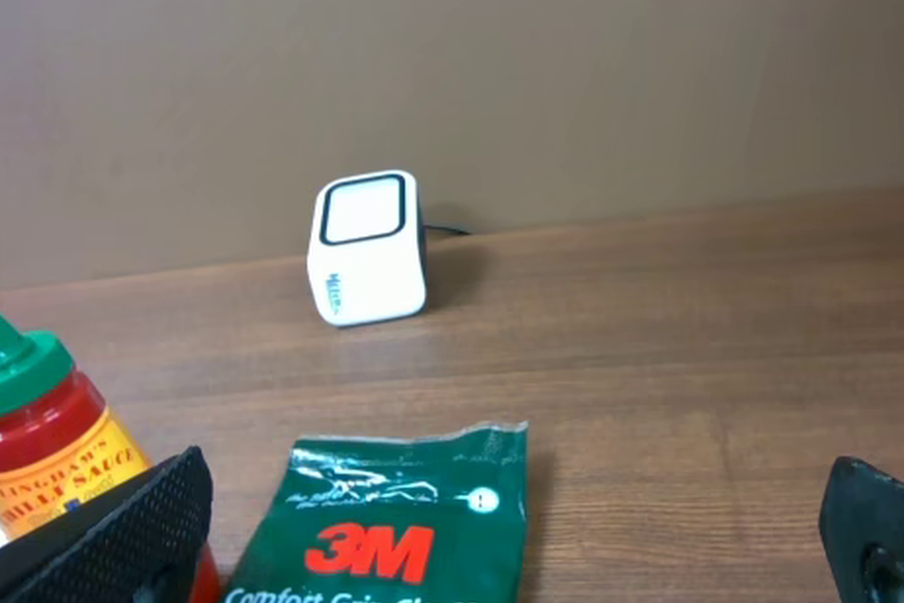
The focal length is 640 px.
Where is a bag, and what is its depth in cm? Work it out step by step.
Location: (390, 531)
Edges: (267, 515), (525, 515)
Size in the image = 525 − 267 = 258 px
True size ≈ 13.2 cm
Depth = focal length × true size / size in the image = 640 × 13.2 / 258 = 32.7 cm
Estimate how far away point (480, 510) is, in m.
0.31
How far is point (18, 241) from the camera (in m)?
0.68
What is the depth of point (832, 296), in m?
0.45
